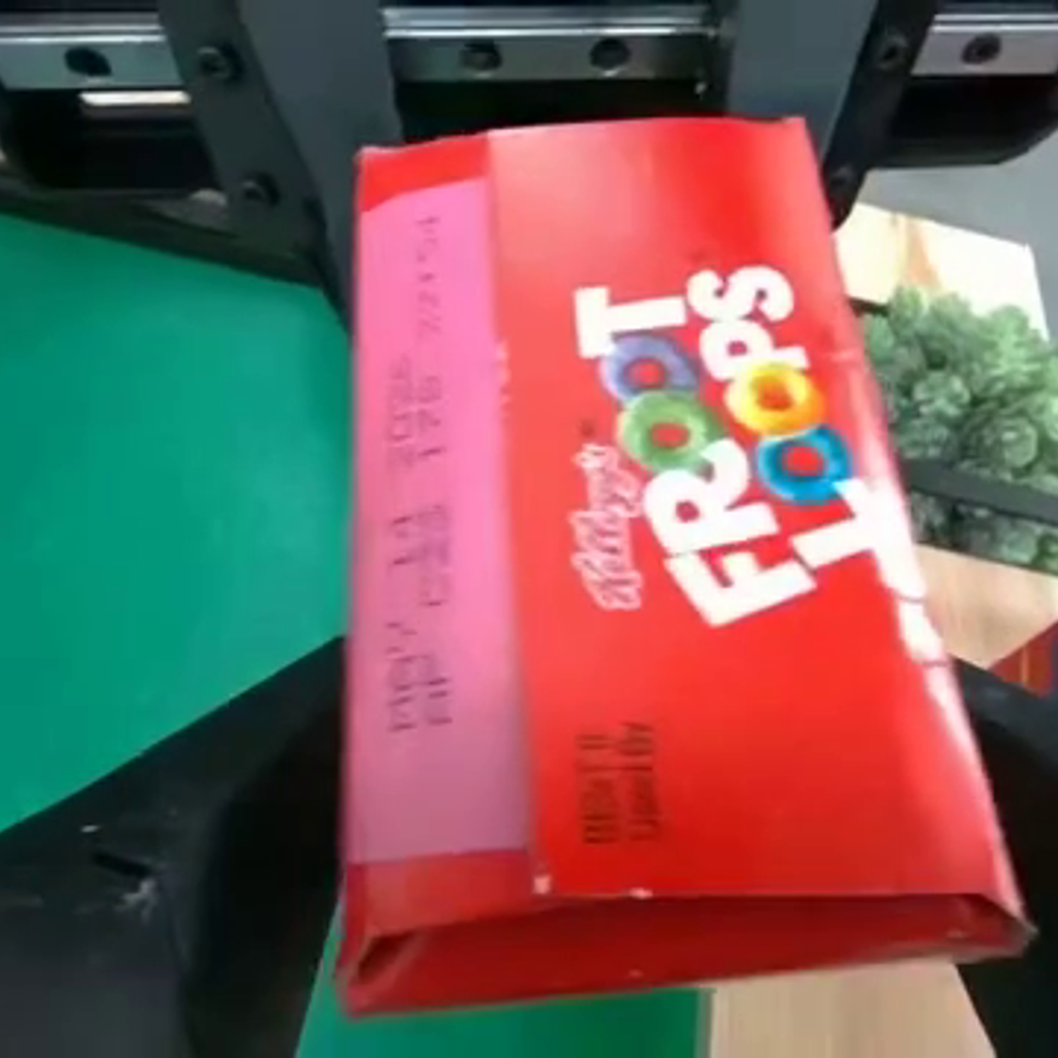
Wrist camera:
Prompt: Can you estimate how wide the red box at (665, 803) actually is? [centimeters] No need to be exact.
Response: 4 cm

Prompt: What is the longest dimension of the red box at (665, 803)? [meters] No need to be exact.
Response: 0.07 m

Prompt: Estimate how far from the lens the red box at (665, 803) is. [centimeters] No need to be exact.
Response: 6 cm

